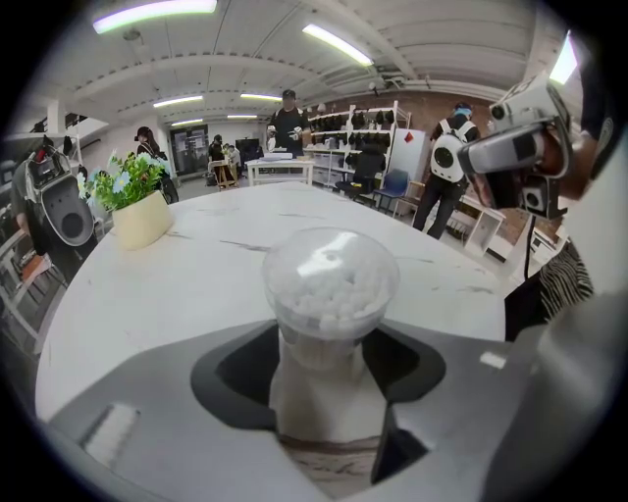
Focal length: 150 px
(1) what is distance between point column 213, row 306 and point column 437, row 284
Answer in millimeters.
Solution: Approx. 240 mm
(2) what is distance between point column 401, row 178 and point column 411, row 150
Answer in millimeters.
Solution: Approx. 517 mm
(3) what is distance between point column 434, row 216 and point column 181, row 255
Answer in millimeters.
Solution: Approx. 2946 mm
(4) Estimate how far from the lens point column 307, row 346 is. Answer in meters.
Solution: Approx. 0.06 m
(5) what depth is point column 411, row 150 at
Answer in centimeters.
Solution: Approx. 190 cm
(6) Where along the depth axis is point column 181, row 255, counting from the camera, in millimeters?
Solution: Approx. 160 mm
